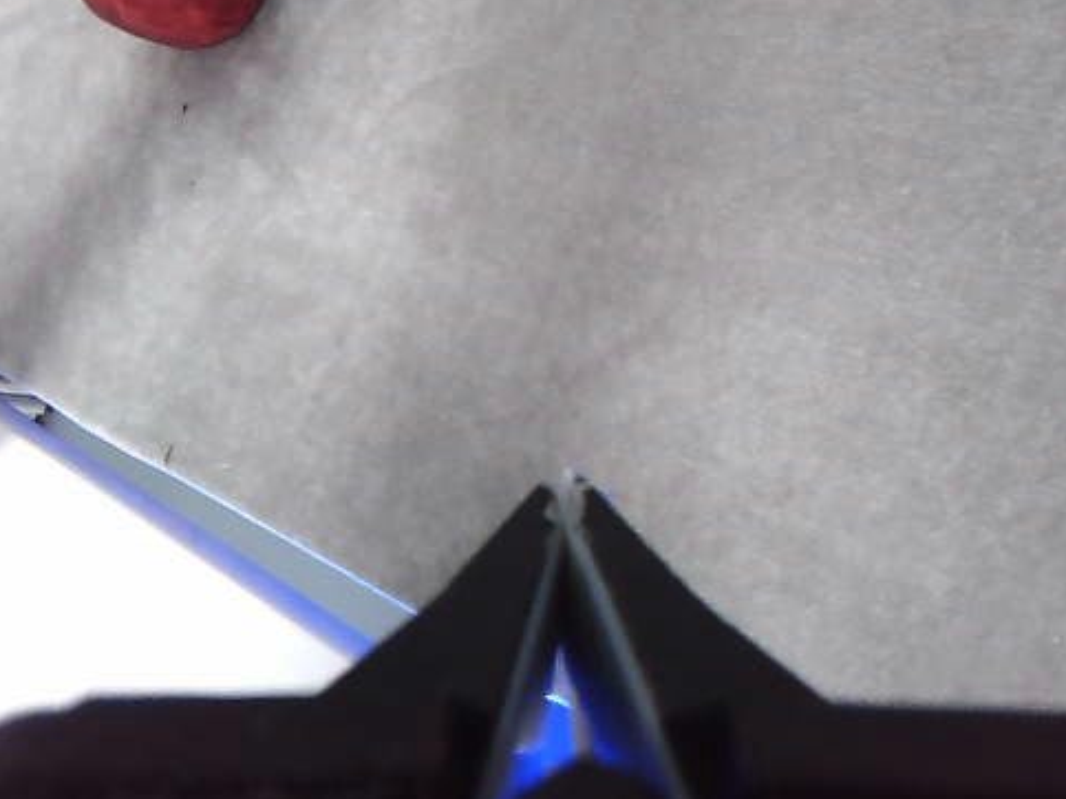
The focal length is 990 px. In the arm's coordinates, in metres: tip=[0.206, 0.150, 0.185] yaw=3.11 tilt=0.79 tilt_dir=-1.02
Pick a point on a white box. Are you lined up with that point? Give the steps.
White box: at (96, 561)
Spot straight below the gripper: (874, 550)
Gap right in the image ≈ -0.342 m
Gap up in the image ≈ -0.002 m
Image right, in the arm's axes = (cos(yaw), sin(yaw)) = (cos(3.11), sin(3.11)) = (-1.000, 0.032)
Image up, in the arm's axes = (-sin(yaw), cos(yaw)) = (-0.032, -1.000)
Move = gap right · image right + gap up · image up = -0.342 · (-1.000, 0.032) + (-0.002) · (-0.032, -1.000) = (0.342, -0.009) m
Goal = tip + move = (0.206, 0.150) + (0.342, -0.009) = (0.548, 0.141) m
Distance to move = √(0.342² + (-0.009)²) = 0.342 m
Lined up (within 0.02 m)? 0.342 ≥ 0.02, so no
